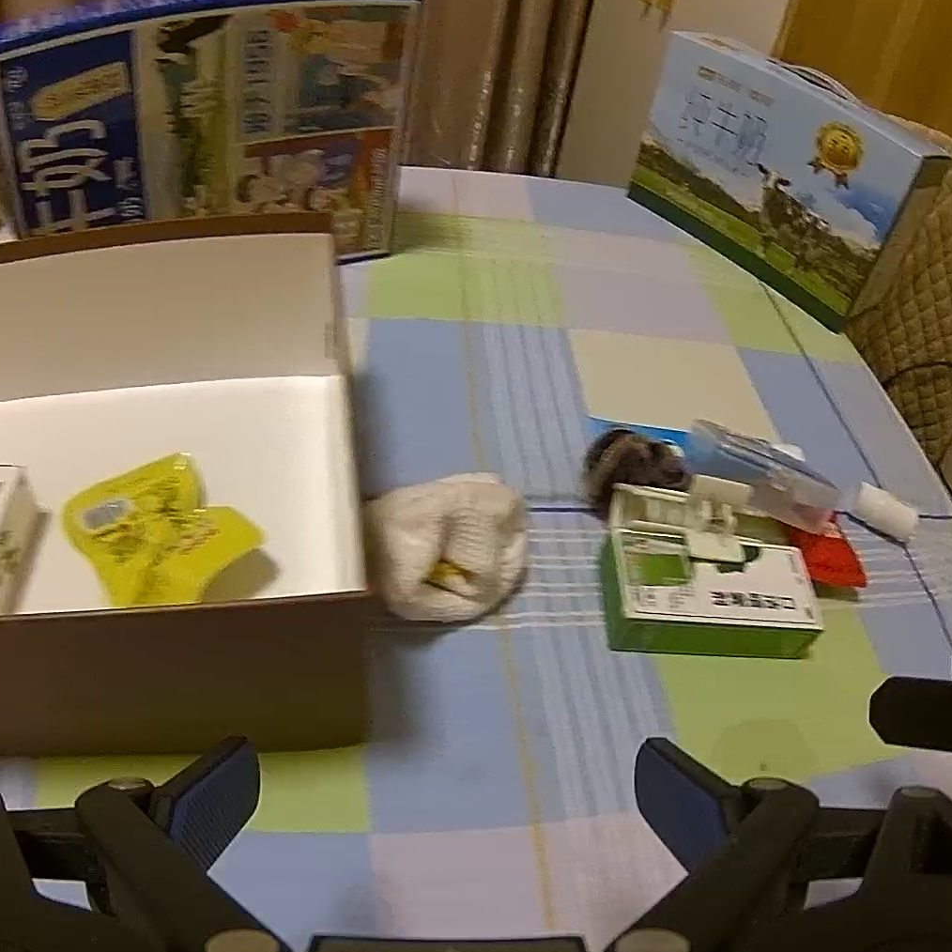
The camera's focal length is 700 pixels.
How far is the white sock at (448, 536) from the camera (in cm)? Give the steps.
True size ≈ 6.9 cm
Endpoints: (436, 479), (467, 621)
Apparent size = √((467 - 436)² + (621 - 479)²) = 145 px
Distance = focal length · true size / apparent size = 700 · 6.9 / 145 = 33.3 cm
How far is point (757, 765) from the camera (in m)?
0.311
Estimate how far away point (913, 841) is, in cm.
7.2
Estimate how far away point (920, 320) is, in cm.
73.7
